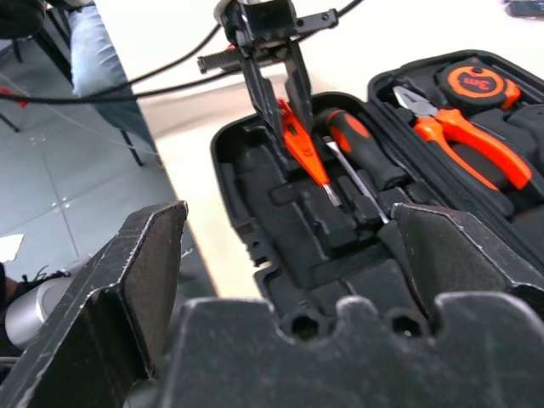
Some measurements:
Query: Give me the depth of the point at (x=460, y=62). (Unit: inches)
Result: 12.4 inches.
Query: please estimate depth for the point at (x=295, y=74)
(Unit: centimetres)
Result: 25.9 centimetres.
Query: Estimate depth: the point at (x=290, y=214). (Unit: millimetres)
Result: 255 millimetres.
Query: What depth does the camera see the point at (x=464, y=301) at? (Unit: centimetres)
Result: 5.1 centimetres.
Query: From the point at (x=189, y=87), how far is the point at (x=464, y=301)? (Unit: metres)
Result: 0.363 metres.
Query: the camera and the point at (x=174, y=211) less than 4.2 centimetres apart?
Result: No.
